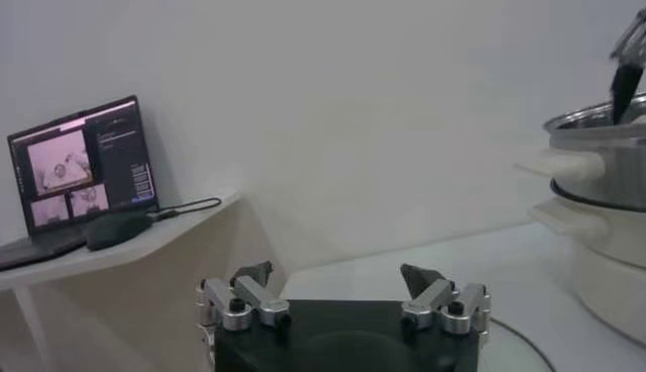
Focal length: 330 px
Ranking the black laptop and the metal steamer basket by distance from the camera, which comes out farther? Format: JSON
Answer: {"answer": "black laptop"}
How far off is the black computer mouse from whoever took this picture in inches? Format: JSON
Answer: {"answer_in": 17.8}
